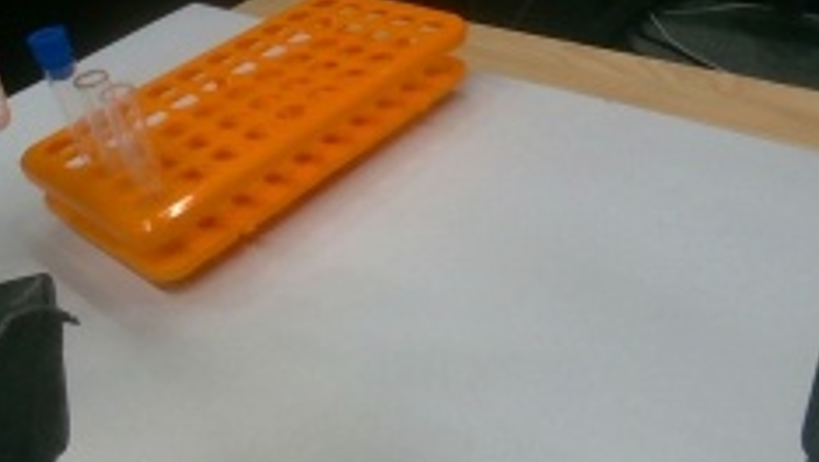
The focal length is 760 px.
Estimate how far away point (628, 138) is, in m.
0.412
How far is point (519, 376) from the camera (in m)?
0.299
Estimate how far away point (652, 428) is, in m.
0.272
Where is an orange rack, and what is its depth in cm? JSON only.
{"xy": [278, 110], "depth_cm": 39.8}
